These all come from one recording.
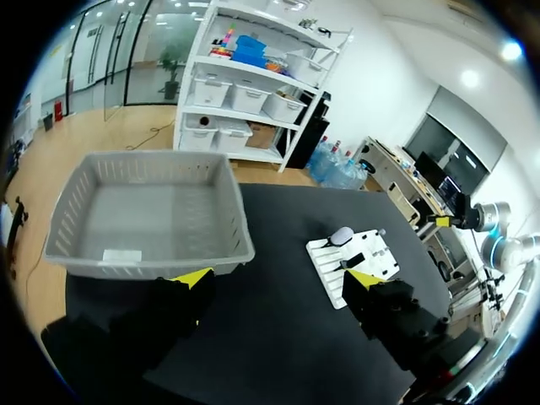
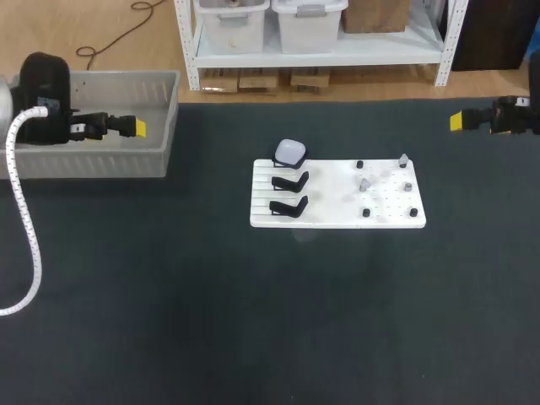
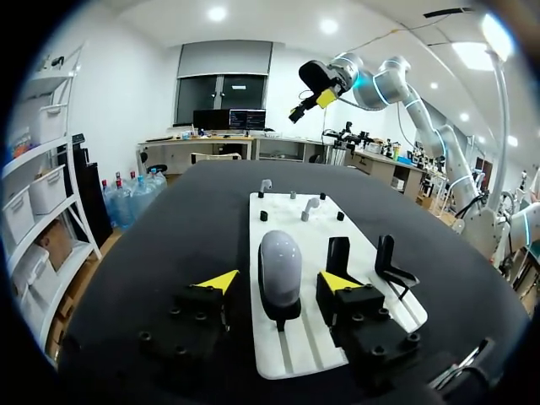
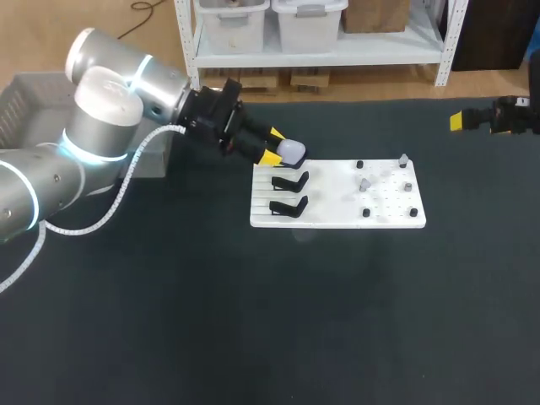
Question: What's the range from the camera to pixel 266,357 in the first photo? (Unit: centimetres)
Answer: 19cm

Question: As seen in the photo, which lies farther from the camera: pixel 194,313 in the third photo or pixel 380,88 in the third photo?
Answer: pixel 380,88 in the third photo

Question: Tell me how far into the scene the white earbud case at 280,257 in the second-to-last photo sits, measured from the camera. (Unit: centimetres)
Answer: 10cm

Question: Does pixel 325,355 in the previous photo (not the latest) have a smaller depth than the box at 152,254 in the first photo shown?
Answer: yep

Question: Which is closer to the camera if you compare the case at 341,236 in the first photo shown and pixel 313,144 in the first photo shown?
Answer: the case at 341,236 in the first photo shown

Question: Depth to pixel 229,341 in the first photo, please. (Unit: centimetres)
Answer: 19cm

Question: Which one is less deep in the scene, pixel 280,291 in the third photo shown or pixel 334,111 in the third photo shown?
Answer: pixel 280,291 in the third photo shown

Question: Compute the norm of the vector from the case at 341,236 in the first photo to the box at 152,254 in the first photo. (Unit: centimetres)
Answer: 37cm

